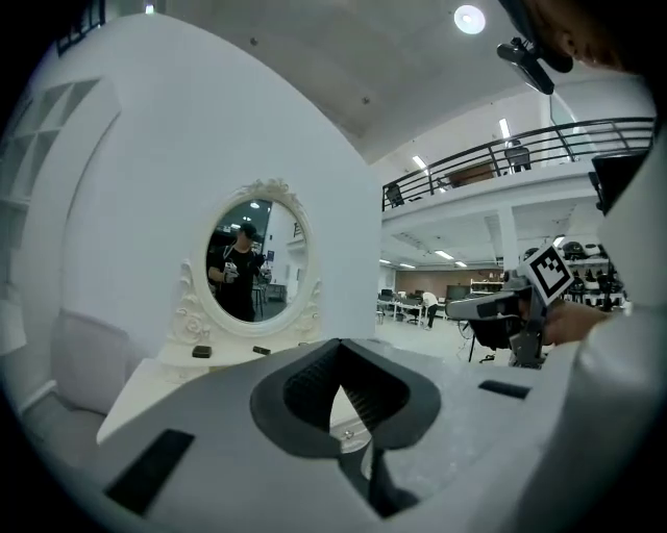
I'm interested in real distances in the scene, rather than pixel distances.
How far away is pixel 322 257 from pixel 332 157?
0.664 m

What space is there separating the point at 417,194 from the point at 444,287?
14.759 feet

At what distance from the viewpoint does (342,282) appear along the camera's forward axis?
0.918 m

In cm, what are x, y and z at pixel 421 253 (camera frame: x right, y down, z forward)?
(286.7, -38.4, 485.9)

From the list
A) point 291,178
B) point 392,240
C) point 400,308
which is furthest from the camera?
point 400,308

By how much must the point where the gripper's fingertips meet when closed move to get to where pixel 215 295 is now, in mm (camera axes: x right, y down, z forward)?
(-494, 69, 432)

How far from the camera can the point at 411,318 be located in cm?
549.5

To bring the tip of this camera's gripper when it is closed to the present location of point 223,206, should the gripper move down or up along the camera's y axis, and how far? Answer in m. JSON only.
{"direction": "up", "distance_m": 0.292}

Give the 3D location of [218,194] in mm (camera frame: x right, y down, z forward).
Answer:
(-486, -295, 534)

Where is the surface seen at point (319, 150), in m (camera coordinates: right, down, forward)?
(-0.098, -0.705, 0.839)

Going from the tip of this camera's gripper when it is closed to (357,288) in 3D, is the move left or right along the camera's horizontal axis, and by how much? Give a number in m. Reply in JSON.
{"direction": "right", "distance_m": 0.138}

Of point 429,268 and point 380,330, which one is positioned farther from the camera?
point 429,268

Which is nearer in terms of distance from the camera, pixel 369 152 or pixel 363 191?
pixel 363 191

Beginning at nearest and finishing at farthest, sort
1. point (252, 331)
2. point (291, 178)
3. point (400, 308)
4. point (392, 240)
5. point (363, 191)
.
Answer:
point (252, 331) < point (291, 178) < point (363, 191) < point (392, 240) < point (400, 308)

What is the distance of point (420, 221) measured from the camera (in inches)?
109.15

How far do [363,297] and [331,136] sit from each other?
1.133 meters

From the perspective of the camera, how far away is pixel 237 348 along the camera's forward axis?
0.545 metres

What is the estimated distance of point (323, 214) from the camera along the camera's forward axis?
843mm

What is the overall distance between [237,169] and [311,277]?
622mm

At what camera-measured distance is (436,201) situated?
2.422 metres

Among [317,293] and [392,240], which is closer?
[317,293]

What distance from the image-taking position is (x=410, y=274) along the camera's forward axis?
6.251m

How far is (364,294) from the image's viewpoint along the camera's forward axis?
1.041m

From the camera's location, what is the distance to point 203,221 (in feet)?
1.657

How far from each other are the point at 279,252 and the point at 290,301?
244mm

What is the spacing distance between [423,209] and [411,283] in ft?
13.774

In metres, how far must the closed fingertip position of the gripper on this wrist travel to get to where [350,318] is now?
0.896
